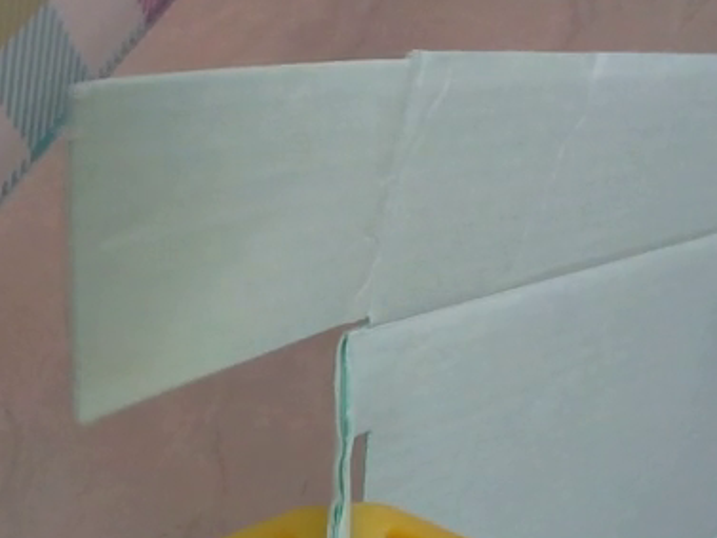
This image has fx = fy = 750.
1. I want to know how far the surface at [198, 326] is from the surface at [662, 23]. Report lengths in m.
0.638 m.
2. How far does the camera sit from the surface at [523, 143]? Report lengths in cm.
11.1 cm.
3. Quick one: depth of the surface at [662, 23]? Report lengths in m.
0.624 m.
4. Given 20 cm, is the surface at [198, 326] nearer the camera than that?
Yes.
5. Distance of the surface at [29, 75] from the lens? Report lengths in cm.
58.1 cm.
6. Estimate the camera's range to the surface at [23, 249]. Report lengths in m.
0.545 m.
